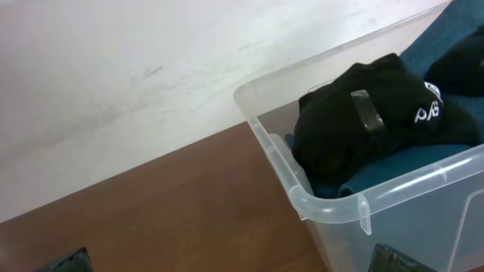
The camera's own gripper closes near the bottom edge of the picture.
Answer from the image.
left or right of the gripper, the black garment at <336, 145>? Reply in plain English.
To center on the black garment at <336, 145>, the arm must translate right.
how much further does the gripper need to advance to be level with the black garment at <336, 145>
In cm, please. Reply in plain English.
Measured along the approach axis, the fingertips are short of the black garment at <336, 145> by 14.1 centimeters.
